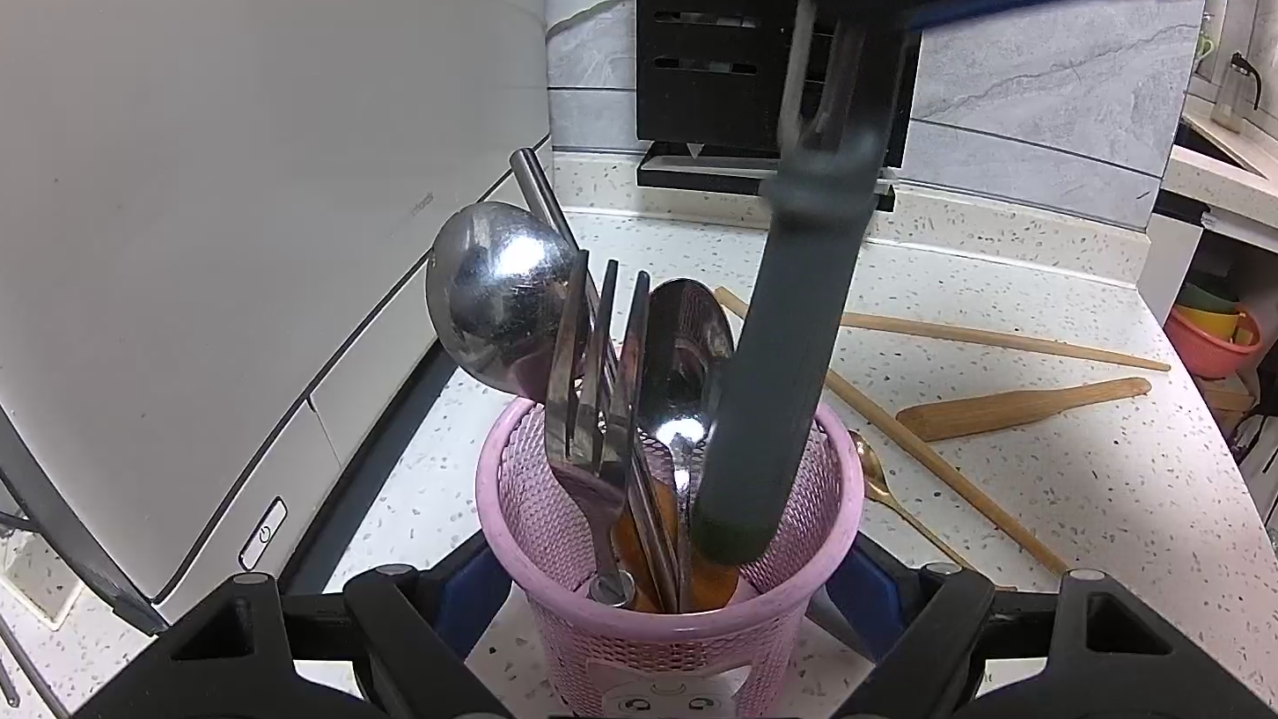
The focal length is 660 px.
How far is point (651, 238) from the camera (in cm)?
42.3
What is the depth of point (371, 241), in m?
0.235
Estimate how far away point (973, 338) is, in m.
0.342
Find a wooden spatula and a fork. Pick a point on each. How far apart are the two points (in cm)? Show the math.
Wooden spatula: at (1011, 408), depth ≈ 29.8 cm
Fork: at (585, 408), depth ≈ 12.7 cm
Gap in the image plane ≈ 18.6 cm
Depth gap = 29.8 − 12.7 = 17.1 cm
Total distance = √(gap in the image plane² + depth gap²) = √(18.6² + 17.1²) = 25.3 cm
